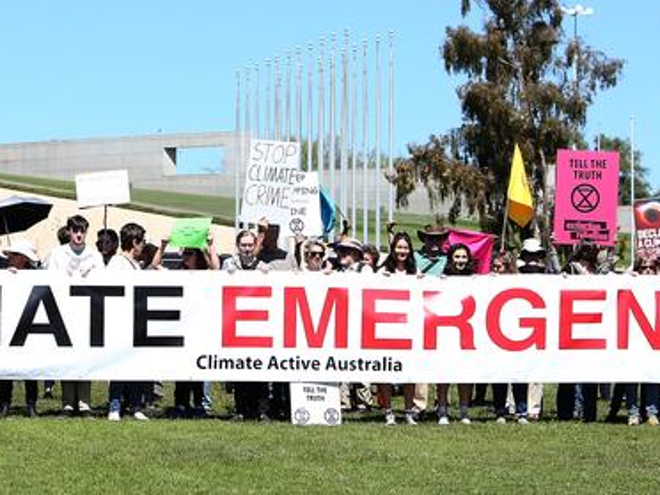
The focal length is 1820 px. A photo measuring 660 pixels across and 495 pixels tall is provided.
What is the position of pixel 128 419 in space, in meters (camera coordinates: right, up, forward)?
(-1.80, -1.54, 16.21)

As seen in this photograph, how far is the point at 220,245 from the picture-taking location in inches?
2654

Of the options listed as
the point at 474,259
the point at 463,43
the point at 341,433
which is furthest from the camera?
the point at 463,43

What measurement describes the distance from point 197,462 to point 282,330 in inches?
159

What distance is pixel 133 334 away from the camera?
1639 cm

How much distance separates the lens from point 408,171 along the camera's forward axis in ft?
199

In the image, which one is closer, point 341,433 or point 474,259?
point 341,433

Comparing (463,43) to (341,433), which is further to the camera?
(463,43)

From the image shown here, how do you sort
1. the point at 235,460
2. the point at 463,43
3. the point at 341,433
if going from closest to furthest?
the point at 235,460 → the point at 341,433 → the point at 463,43

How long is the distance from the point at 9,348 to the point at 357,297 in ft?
10.4

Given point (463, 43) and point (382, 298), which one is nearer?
point (382, 298)

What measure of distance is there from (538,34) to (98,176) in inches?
1724

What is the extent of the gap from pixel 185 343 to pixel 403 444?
2.96 meters

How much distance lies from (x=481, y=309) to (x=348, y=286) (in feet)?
4.10

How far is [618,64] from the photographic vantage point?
61.6 metres

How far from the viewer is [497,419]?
56.0 feet

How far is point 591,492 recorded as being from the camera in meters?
11.4

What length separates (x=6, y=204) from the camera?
1957 centimetres

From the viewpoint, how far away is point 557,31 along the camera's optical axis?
207ft

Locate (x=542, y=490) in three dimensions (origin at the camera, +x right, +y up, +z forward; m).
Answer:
(1.32, -1.52, 11.41)

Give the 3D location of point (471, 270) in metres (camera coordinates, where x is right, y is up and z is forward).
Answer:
(1.32, -0.22, 17.08)

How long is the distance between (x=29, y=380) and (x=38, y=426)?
55.0 inches

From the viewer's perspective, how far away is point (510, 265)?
20.2 meters
